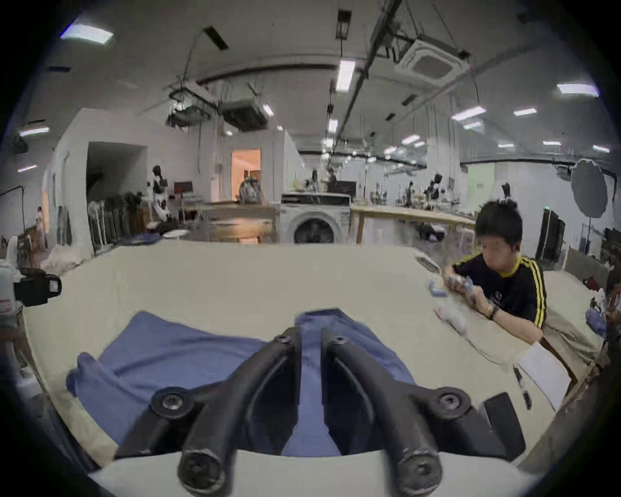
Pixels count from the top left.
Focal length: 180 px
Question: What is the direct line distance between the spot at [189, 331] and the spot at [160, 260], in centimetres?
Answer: 58.2 centimetres

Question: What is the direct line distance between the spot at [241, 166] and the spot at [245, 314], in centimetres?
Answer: 693.1 centimetres

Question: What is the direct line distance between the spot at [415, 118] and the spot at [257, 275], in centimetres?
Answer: 862.5 centimetres

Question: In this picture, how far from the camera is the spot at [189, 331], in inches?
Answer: 13.8 inches

